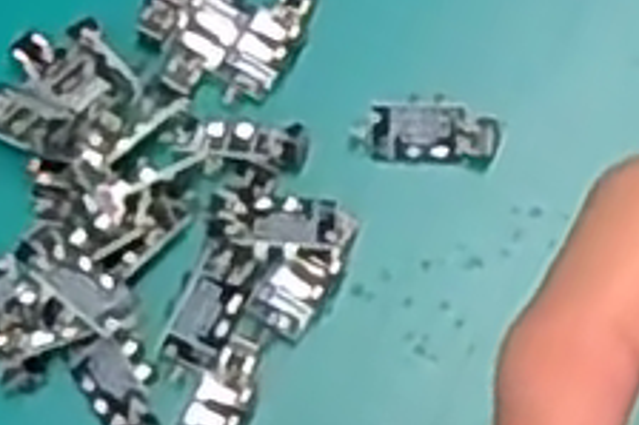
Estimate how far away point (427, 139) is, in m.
0.303
